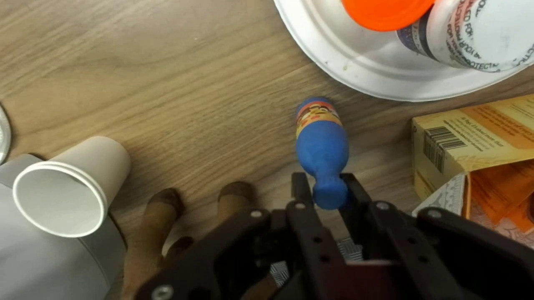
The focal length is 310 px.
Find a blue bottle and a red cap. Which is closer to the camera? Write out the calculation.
Blue bottle: pixel (321, 134), depth ≈ 17.9 cm
Red cap: pixel (381, 15), depth ≈ 15.9 cm
Depths: 15.9 < 17.9
Closer to the camera: red cap
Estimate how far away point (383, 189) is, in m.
0.274
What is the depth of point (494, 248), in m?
0.099
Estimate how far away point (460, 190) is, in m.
0.177
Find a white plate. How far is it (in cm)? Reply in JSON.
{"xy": [362, 55], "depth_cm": 20.9}
